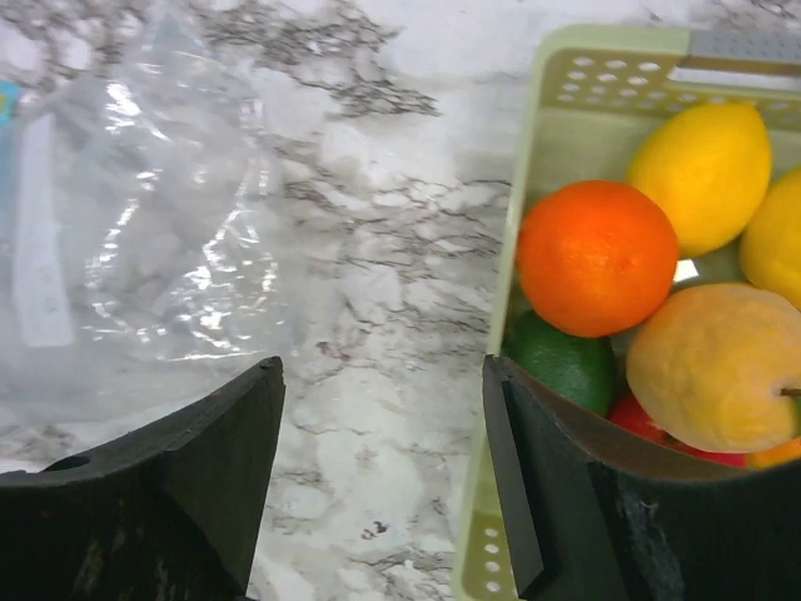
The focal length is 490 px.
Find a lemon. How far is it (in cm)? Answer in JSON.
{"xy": [702, 165], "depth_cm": 23.6}
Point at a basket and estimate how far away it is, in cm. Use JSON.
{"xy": [607, 82], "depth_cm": 24.7}
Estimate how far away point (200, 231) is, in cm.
34.2
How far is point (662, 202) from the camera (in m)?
0.244
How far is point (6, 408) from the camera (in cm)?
38.6
